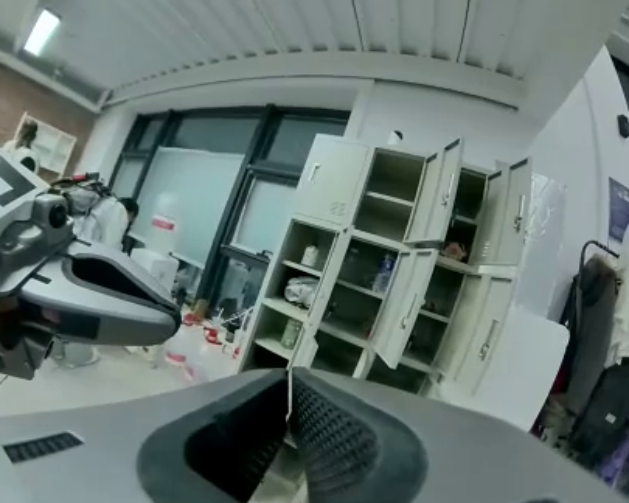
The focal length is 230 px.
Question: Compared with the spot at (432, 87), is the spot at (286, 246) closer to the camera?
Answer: Yes.

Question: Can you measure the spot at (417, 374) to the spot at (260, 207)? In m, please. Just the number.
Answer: 1.85

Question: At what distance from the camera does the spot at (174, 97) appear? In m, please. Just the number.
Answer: 2.43

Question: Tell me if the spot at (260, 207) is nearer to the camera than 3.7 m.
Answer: Yes.

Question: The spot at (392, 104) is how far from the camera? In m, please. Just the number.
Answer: 1.60

